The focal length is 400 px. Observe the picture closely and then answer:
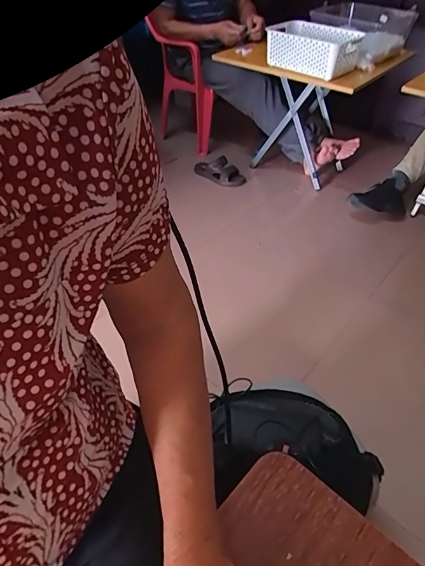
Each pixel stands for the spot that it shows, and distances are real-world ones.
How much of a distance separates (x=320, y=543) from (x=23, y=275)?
1.130 feet

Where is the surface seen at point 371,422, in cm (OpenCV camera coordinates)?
(70.7, 62.2, 176.4)

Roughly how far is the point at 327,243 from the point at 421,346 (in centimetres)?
58.4

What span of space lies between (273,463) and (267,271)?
1684mm

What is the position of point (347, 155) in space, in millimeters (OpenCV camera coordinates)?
(600, -566, 1756)

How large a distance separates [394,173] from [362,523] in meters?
1.582

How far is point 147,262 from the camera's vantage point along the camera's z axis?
29.3 cm

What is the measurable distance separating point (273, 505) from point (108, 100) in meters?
0.373

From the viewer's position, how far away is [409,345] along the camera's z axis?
5.325 ft

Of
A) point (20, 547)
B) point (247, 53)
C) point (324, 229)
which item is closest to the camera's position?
point (20, 547)

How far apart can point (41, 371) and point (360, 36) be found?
5.209 feet

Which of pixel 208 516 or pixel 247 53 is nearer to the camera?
pixel 208 516

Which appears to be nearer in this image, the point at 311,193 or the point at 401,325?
the point at 401,325

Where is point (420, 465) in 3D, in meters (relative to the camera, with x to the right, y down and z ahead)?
(0.844, 0.743, 1.608)

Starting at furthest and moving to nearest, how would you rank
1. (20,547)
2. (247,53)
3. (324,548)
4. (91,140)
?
1. (247,53)
2. (324,548)
3. (20,547)
4. (91,140)

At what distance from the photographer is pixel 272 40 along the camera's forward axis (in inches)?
54.94

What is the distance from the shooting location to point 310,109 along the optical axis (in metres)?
1.916

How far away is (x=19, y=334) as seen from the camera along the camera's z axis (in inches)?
8.45

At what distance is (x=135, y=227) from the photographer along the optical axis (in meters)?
0.269

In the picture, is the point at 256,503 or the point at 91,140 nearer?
the point at 91,140

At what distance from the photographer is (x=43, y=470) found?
27.7cm

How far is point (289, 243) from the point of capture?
1978 millimetres

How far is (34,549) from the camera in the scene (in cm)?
28.2
